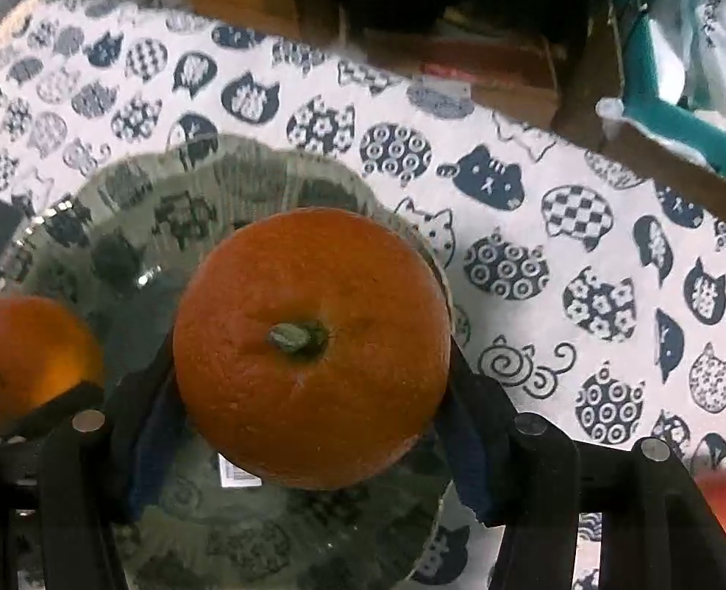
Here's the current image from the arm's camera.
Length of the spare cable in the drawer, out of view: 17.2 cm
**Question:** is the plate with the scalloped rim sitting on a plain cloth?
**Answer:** no, the cloth has a cat print

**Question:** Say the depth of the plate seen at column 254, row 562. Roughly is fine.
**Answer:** Roughly 191 millimetres from the viewpoint.

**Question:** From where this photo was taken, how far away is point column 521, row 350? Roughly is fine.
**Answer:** Somewhere near 201 millimetres.

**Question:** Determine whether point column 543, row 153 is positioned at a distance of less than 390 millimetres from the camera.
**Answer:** Yep.

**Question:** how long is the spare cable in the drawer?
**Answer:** 17.2 cm

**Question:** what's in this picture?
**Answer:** A gripper with dark fingers is around an orange citrus fruit over a scalloped greenish plate on a cat-print cloth, with part of another orange item at the left.

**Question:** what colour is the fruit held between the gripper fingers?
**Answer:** orange

